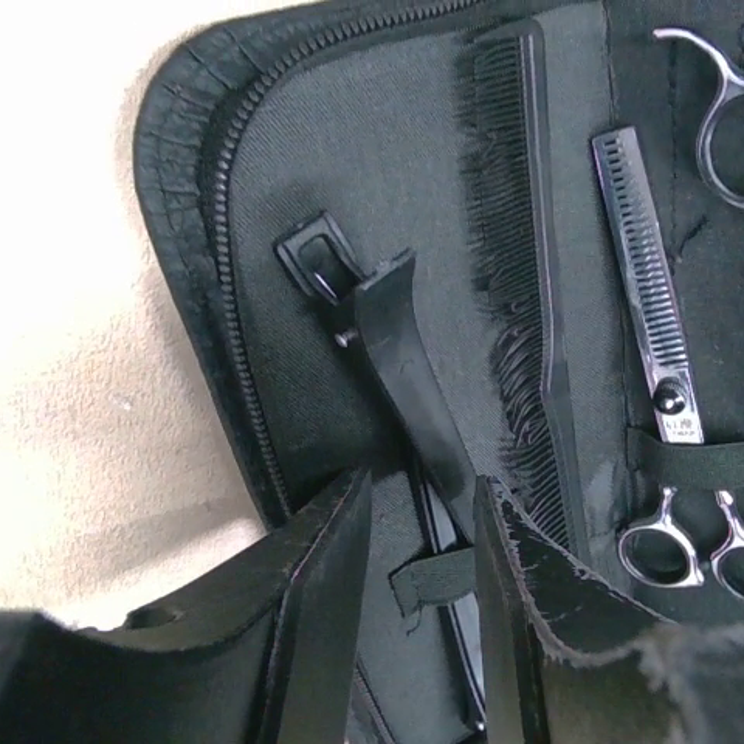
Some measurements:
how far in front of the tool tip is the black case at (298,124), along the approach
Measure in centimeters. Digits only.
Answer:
3.5
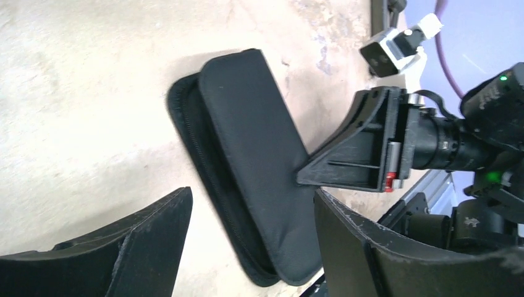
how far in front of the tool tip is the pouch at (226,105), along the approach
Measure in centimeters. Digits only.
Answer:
10.1
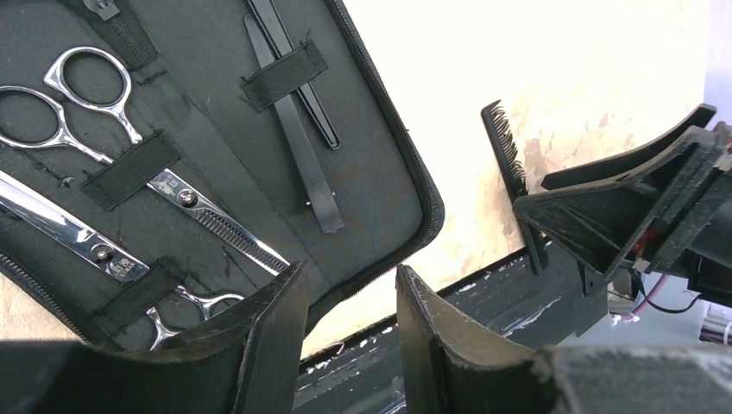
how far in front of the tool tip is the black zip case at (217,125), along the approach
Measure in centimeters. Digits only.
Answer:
7.9
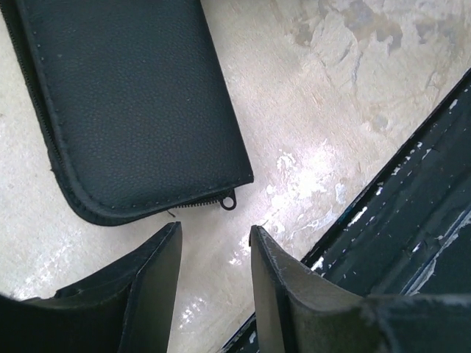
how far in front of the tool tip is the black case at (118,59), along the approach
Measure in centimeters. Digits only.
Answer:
6.8
